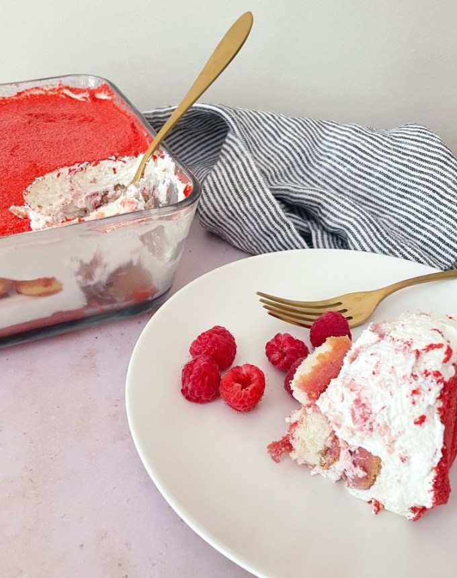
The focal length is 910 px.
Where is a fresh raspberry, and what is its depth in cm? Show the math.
Position in the image: (242, 387)
Edge pixels: (230, 406), (255, 365)
Apparent span = sqrt((255 - 230)**2 + (406 - 365)**2) = 48 px
Real span ~ 2.3 cm
Depth = focal length * real span / apparent span = 910 * 2.3 / 48 = 43.6 cm
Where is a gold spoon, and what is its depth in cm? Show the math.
Position in the image: (203, 80)
Edge pixels: (132, 183), (251, 13)
Apparent span = sqrt((251 - 132)**2 + (183 - 13)**2) = 208 px
Real span ~ 11.7 cm
Depth = focal length * real span / apparent span = 910 * 11.7 / 208 = 51.2 cm
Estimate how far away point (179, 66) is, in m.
0.628
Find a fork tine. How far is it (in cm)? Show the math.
Position in the image: (303, 303)
Edge pixels: (256, 294), (341, 305)
Apparent span = sqrt((341 - 256)**2 + (305 - 294)**2) = 86 px
Real span ~ 4.6 cm
Depth = focal length * real span / apparent span = 910 * 4.6 / 86 = 48.7 cm
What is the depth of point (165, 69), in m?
0.628
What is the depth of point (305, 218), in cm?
56.8
